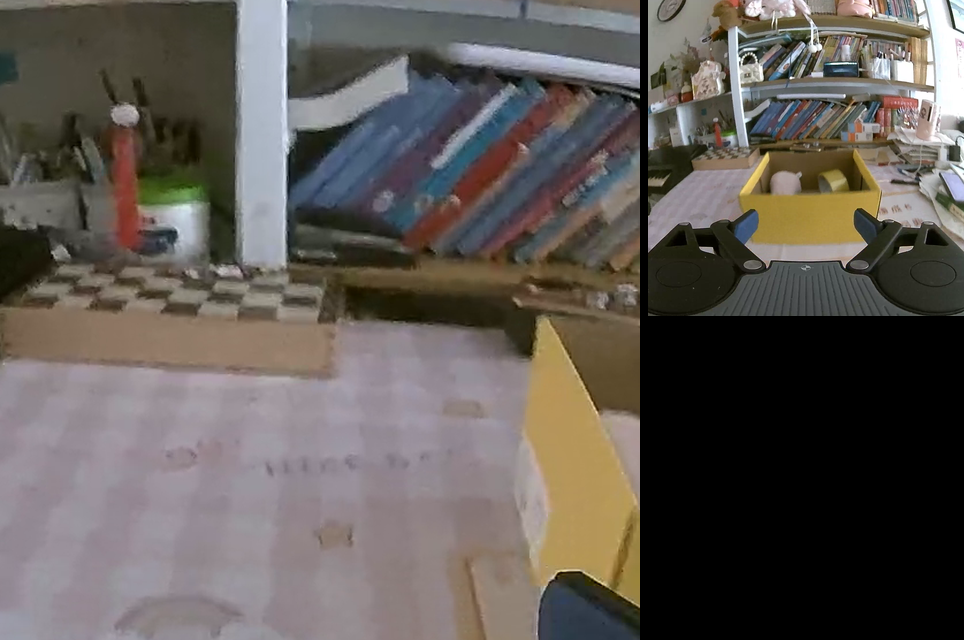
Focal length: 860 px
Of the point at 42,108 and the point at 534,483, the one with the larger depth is the point at 42,108.
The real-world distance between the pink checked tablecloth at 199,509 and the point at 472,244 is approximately 48.9 centimetres.
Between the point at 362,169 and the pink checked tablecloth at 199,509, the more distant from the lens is the point at 362,169.
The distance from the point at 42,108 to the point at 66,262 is 33.0 centimetres.
